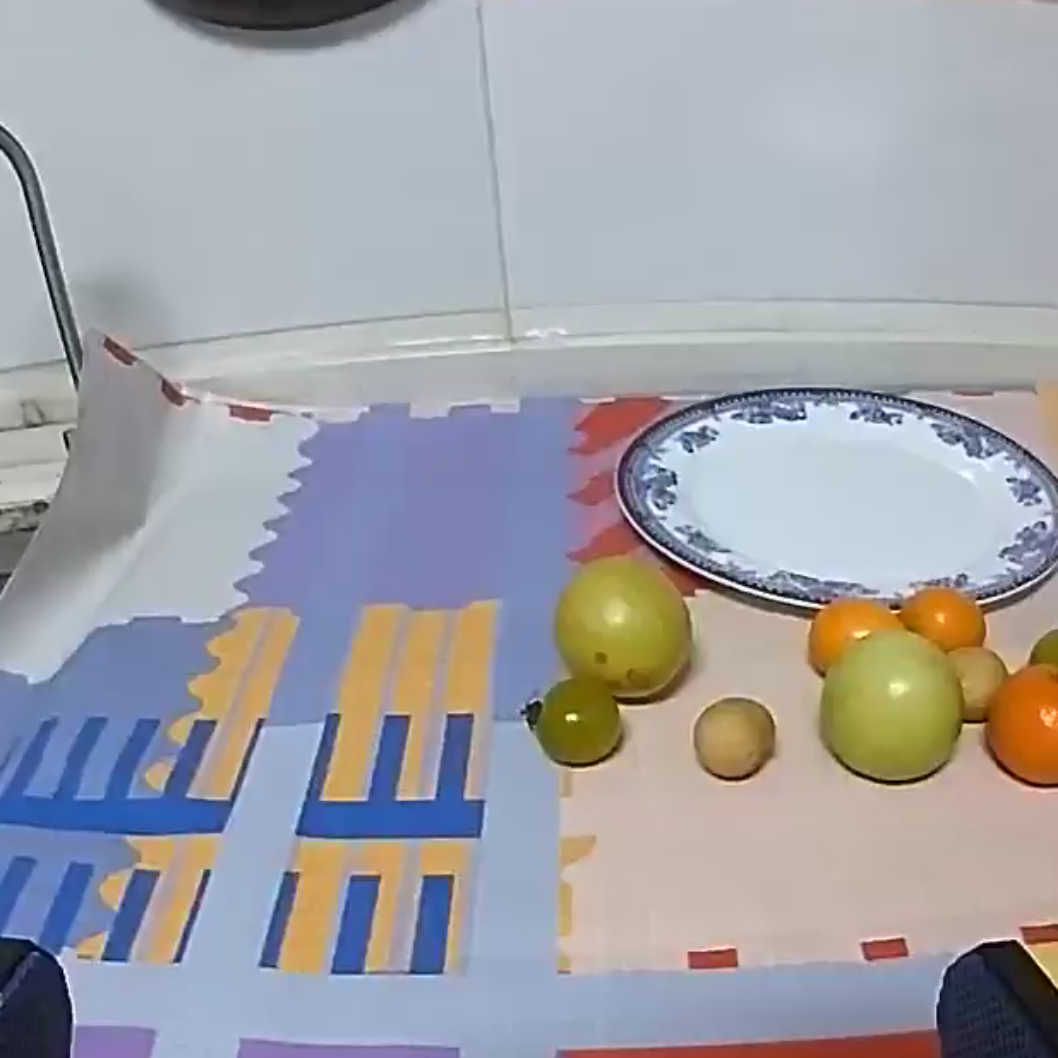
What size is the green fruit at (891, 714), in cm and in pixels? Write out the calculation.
True span ≈ 4.9 cm
Edge pixels: (891, 631), (891, 782)
Span in pixels = 782 - 631 = 151 px
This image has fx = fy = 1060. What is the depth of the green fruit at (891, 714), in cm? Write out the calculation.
Distance from the camera = focal length × true span / span in pixels = 1060 × 4.9 / 151 = 34.4 cm
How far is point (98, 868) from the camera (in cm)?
33.2
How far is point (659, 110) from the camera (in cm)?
50.2
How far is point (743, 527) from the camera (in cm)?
47.0
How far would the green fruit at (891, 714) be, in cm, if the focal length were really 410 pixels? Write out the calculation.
Distance from the camera = focal length × true span / span in pixels = 410 × 4.9 / 151 = 13.3 cm
